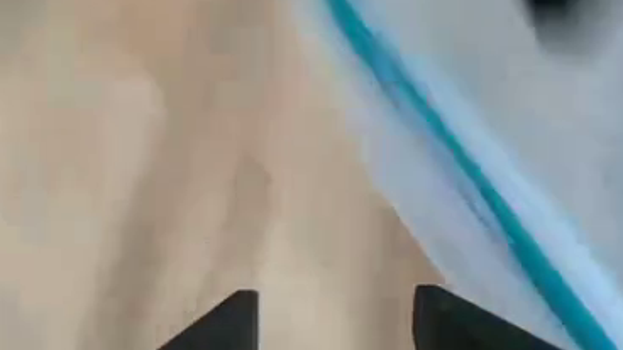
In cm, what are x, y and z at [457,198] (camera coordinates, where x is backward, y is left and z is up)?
(-20.8, -5.5, -0.9)

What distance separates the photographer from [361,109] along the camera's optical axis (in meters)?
0.21

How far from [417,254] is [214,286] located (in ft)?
0.24

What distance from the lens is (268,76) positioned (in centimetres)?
20.9

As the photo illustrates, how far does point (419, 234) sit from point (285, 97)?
7.1cm

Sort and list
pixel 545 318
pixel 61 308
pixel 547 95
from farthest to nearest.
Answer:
1. pixel 547 95
2. pixel 545 318
3. pixel 61 308

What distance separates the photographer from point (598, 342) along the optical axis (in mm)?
200

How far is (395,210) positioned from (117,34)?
0.12 m

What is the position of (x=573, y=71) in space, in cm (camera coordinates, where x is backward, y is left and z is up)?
(-23.7, -10.9, 4.3)

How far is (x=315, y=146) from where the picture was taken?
0.20m

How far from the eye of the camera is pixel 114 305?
17.2 centimetres

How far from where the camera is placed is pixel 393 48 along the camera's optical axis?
224 mm

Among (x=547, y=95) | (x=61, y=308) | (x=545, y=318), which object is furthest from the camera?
(x=547, y=95)

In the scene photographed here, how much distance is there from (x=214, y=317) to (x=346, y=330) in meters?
0.11

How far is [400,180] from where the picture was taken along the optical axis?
0.677ft

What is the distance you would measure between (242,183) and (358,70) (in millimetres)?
65

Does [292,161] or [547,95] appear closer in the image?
[292,161]

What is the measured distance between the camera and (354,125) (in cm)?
21.0

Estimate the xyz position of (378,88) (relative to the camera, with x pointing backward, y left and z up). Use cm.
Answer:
(-21.7, -2.5, 3.3)

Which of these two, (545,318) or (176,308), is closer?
(176,308)

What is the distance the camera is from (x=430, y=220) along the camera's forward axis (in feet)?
0.67

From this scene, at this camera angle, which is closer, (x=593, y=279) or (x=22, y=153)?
(x=22, y=153)
